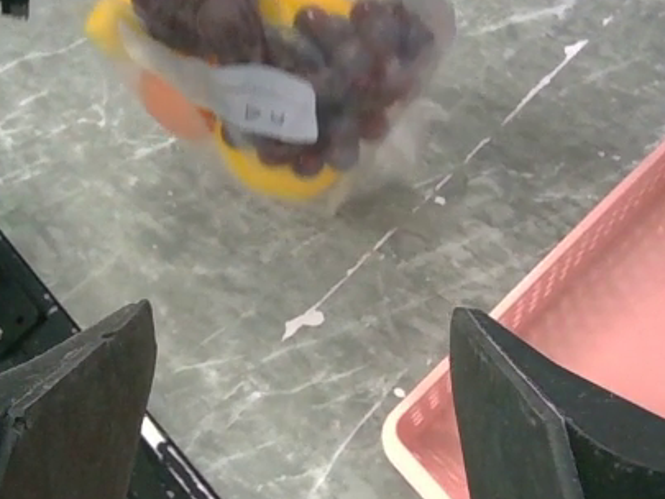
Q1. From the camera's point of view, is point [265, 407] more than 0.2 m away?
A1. yes

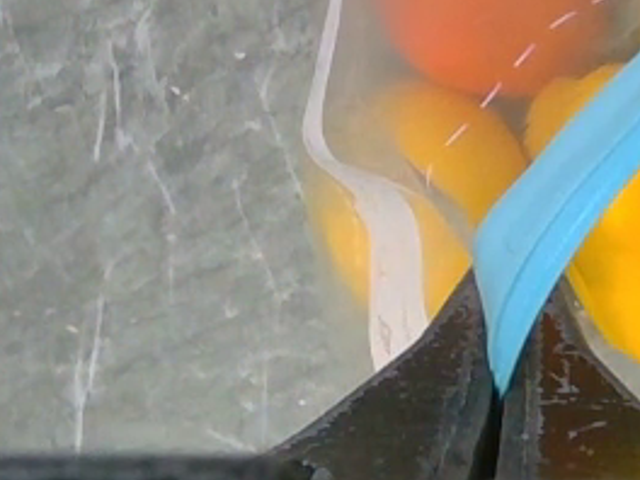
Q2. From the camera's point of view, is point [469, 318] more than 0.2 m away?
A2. no

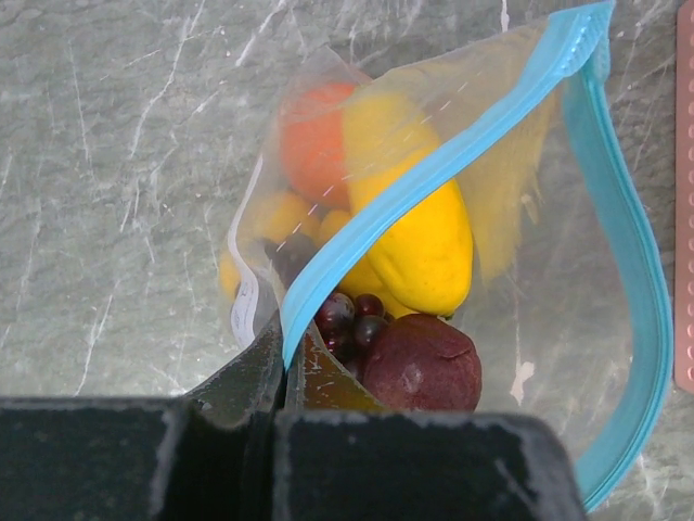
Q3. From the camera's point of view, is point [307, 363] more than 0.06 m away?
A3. yes

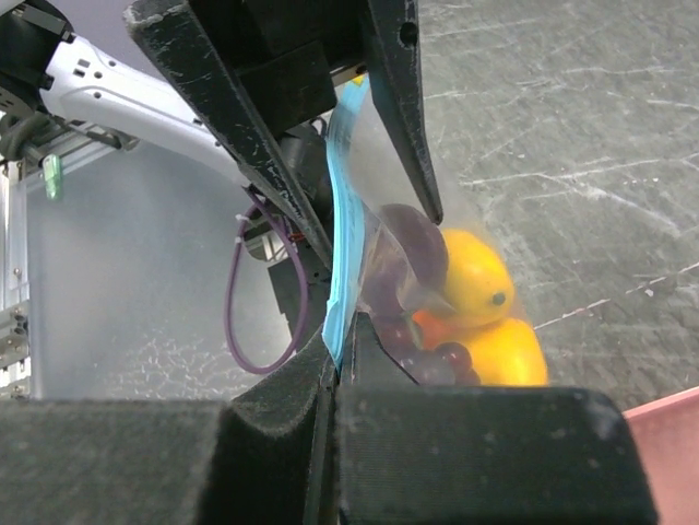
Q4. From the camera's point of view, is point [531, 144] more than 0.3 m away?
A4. yes

